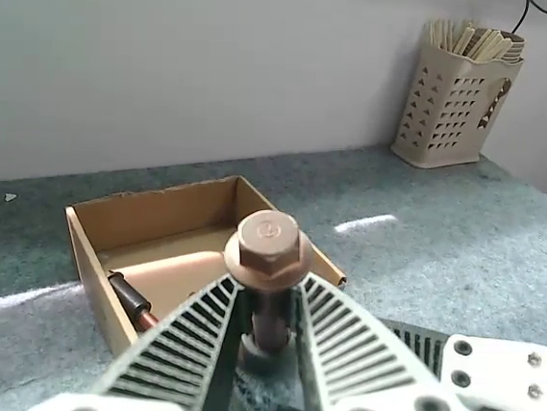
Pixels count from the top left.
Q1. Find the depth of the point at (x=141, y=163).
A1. Roughly 48 centimeters from the viewpoint.

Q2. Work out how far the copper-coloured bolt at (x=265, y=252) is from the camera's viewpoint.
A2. I'd estimate 10 centimeters.

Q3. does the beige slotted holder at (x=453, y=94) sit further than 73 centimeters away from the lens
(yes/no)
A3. No.

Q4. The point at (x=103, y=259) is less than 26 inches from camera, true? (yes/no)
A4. Yes.

